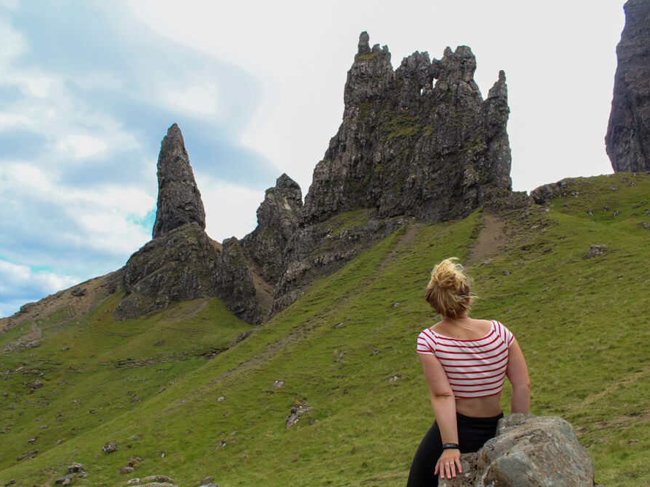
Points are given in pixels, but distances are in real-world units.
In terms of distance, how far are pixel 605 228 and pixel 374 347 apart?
45.0m

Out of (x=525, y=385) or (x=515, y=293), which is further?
(x=515, y=293)

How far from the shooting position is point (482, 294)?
5600 cm

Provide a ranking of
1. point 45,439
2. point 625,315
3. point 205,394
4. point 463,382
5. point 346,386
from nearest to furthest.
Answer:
point 463,382 < point 625,315 < point 346,386 < point 205,394 < point 45,439

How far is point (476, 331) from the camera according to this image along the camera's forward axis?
509 cm

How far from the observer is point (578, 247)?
2365 inches

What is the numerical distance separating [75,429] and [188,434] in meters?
40.0

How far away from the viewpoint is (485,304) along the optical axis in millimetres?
52202

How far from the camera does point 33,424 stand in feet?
253

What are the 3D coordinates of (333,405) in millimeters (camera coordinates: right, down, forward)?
(821, 16352, 41950)

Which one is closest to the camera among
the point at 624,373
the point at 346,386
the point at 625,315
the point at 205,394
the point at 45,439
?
the point at 624,373

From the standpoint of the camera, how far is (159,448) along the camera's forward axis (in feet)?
140

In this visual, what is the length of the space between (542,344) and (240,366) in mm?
43711

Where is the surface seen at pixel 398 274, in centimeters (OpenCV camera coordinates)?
(1386, 595, 7811)

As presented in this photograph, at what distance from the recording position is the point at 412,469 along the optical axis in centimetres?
535

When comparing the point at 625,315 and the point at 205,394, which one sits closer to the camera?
the point at 625,315

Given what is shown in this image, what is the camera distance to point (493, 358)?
16.6ft

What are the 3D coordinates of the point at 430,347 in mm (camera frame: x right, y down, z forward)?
(1289, 1283, 5092)

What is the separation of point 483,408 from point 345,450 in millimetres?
28117

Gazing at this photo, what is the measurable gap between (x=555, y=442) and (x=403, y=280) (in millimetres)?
71440

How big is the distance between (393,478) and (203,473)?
775 inches

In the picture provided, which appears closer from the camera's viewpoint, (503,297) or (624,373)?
(624,373)

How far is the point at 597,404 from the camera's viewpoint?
2343cm
